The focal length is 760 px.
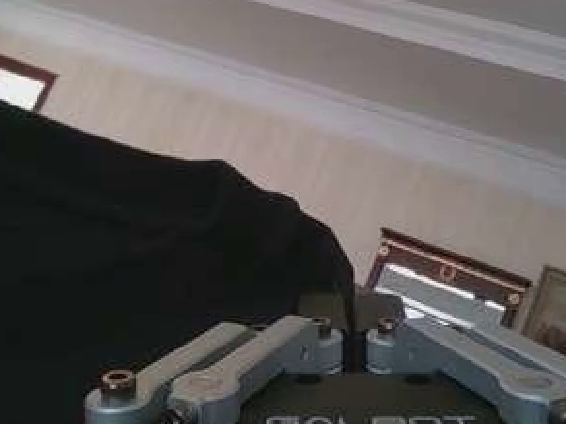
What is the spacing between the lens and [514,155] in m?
3.68

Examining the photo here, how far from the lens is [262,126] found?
4.17 metres

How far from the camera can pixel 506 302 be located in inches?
136.76

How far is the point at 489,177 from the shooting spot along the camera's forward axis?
3.70 meters

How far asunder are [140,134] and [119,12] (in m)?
0.71

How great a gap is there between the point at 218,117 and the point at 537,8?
7.015 ft

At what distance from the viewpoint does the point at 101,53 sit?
182.64 inches

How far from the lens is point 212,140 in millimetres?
4249

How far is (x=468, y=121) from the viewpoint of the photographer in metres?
3.59

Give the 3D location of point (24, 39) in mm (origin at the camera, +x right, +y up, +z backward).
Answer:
(-1670, 1118, -4863)

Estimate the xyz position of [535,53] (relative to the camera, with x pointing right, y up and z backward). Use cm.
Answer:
(94.0, 59.0, -274.3)

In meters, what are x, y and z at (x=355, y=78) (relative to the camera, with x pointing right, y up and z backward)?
(0.357, 0.656, -3.664)

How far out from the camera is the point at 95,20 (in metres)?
4.65

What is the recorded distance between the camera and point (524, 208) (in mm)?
3604
